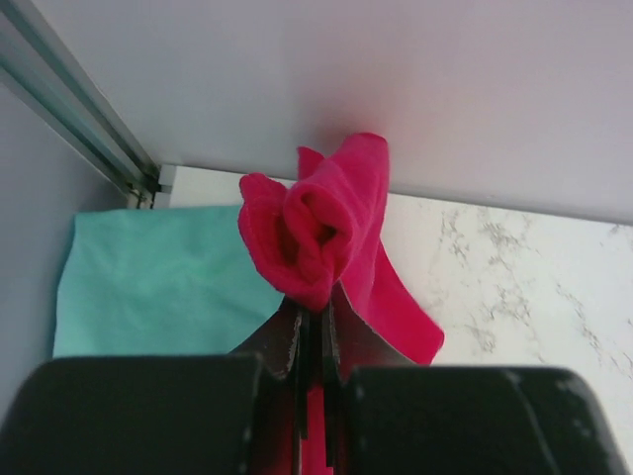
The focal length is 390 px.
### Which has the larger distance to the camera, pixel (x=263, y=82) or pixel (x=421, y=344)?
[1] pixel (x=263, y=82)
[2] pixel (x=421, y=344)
[2]

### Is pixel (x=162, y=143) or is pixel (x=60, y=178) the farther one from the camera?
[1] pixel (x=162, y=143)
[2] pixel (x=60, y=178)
[1]

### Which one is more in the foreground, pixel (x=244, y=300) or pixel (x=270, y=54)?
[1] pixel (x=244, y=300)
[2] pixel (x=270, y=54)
[2]

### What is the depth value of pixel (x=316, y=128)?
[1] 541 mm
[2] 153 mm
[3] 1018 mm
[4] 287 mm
[4]

